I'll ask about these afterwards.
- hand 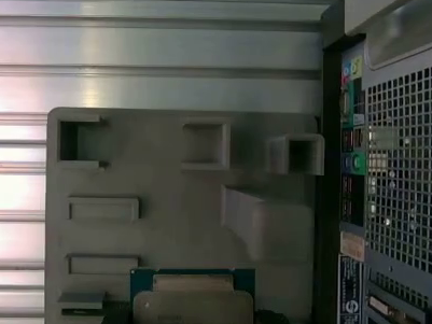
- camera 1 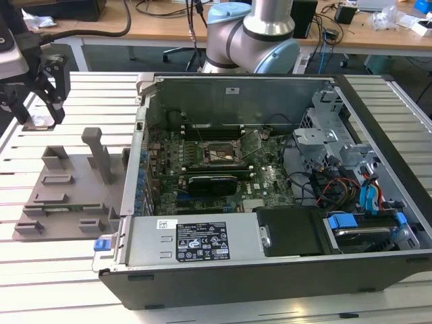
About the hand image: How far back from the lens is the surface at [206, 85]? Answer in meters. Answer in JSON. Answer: {"result_m": 0.348}
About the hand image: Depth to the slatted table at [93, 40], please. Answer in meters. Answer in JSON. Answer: {"result_m": 0.335}
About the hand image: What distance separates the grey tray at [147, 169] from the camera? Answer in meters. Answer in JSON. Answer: {"result_m": 0.336}
